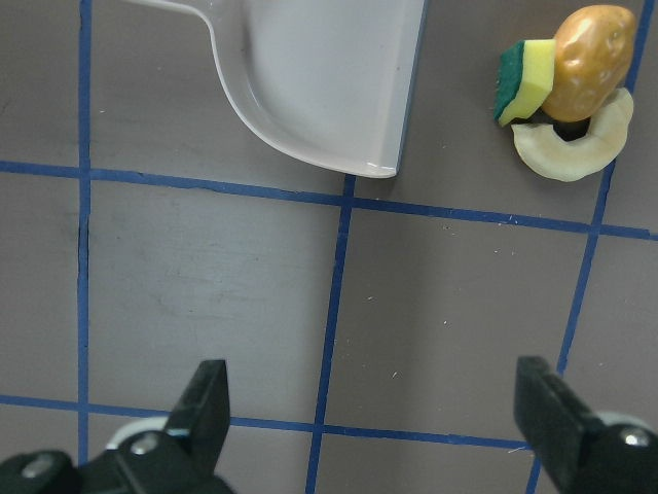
How much further along its pointing direction must the tool tip go to reach the level of the sponge at (x=526, y=69)?
[A] 0.260m [B] 0.144m
A
Sideways distance, fingertips to the sponge at (x=526, y=69)?
[A] left by 0.134m [B] right by 0.134m
B
The sponge at (x=526, y=69): how far above or below the gripper axis, as the wrist camera sees it?
[A] down by 0.130m [B] up by 0.130m
B
